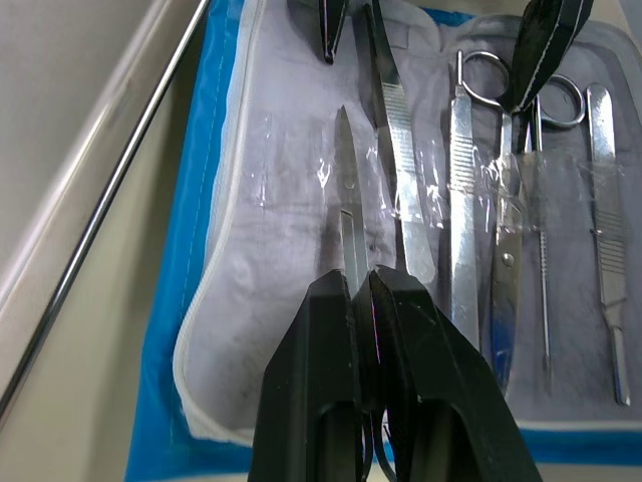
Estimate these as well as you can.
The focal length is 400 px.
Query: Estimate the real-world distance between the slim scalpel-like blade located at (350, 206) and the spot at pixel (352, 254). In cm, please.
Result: 1.9 cm
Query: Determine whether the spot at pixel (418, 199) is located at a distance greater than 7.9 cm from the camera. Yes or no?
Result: yes
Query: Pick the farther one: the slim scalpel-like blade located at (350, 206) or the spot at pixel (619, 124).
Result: the spot at pixel (619, 124)
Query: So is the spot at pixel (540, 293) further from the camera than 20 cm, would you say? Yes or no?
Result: no
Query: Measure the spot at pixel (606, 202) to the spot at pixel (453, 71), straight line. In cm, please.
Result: 7.8 cm
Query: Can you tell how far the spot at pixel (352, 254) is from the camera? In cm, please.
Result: 11.5 cm
